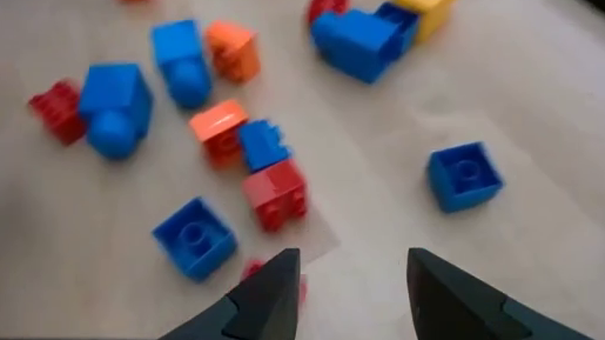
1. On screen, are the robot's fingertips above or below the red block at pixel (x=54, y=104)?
The robot's fingertips appear below the red block at pixel (x=54, y=104) in the 2D image.
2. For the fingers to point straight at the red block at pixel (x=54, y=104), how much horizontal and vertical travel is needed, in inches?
About 7.2 inches to the left and 1.0 inches up.
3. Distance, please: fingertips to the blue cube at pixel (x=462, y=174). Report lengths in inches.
About 5.6 inches straight-line.
